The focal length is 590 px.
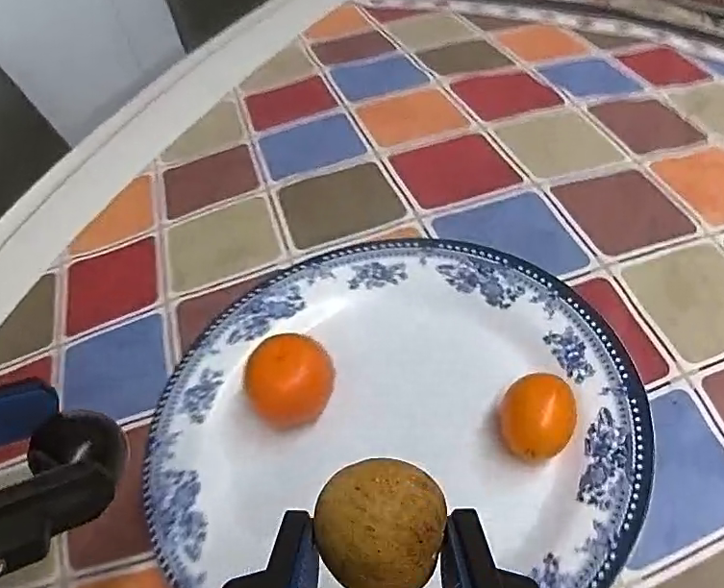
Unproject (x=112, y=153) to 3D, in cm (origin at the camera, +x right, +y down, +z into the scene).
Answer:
(-21.4, -12.6, 47.2)

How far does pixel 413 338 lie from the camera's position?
279 millimetres

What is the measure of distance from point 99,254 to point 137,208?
46 millimetres

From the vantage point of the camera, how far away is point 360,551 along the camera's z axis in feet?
0.326

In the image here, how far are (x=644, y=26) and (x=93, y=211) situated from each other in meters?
0.521

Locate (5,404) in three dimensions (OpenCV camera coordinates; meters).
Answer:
(-0.100, 0.028, 0.143)

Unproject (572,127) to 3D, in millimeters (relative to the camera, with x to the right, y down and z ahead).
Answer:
(145, -119, 386)

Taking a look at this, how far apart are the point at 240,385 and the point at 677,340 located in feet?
0.692

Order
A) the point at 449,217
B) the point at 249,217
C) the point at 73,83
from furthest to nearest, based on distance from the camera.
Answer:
the point at 73,83, the point at 249,217, the point at 449,217

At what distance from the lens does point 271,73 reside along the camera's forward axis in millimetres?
513

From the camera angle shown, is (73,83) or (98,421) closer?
(98,421)

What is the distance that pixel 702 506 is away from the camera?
0.664ft

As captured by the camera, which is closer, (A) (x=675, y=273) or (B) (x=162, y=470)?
(B) (x=162, y=470)

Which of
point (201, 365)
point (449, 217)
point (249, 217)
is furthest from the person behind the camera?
point (249, 217)

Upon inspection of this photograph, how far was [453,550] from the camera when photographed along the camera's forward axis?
97 millimetres

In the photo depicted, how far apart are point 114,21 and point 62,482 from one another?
110.4 centimetres

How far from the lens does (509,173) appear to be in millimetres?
359

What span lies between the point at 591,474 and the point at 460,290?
0.367 feet

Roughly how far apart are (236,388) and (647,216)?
0.246 m

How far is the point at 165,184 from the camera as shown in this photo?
0.417m

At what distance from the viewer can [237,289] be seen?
32.8 cm

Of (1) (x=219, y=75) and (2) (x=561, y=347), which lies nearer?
(2) (x=561, y=347)

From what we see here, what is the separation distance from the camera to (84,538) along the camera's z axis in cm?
23.9
